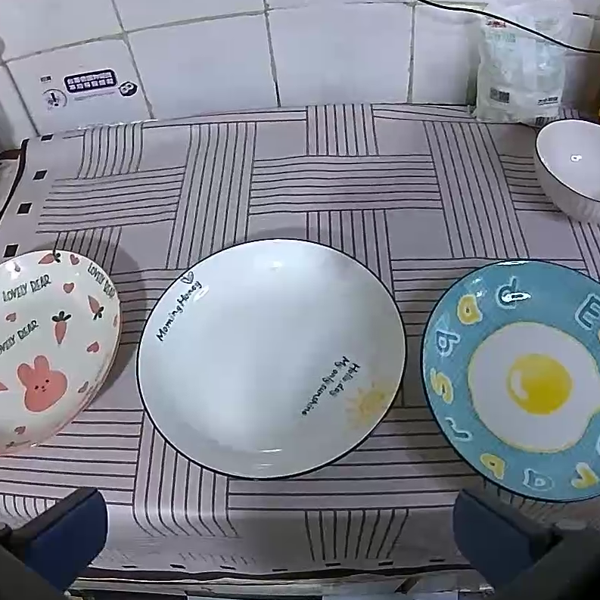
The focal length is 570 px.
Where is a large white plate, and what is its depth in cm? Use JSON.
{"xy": [273, 353], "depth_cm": 42.7}
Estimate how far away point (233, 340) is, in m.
0.433
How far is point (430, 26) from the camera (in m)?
0.518
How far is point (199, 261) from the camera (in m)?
0.449
